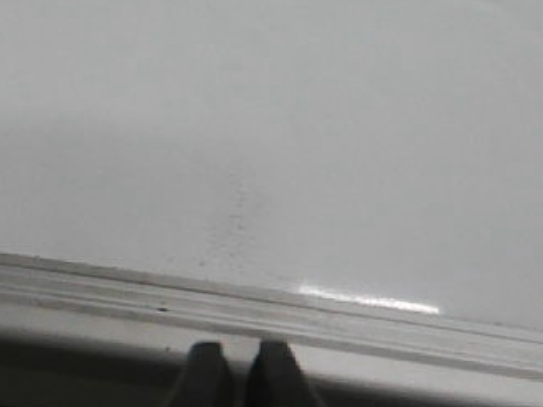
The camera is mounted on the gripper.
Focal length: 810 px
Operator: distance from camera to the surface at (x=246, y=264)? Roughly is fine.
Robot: 19 cm from the camera.
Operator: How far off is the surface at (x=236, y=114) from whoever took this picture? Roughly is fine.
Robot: Somewhere near 19 cm.
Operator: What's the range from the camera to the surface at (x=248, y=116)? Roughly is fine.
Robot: The surface at (x=248, y=116) sits about 19 cm away.
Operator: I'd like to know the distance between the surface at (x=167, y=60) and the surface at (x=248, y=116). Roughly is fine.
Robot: Around 2 cm, point to point.
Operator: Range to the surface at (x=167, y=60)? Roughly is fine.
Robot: Depth: 19 cm.
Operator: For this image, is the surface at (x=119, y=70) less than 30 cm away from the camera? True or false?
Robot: true
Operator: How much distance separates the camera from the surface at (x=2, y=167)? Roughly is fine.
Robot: That's 19 cm.
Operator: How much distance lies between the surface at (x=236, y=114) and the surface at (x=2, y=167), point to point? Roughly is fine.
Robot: Around 6 cm.
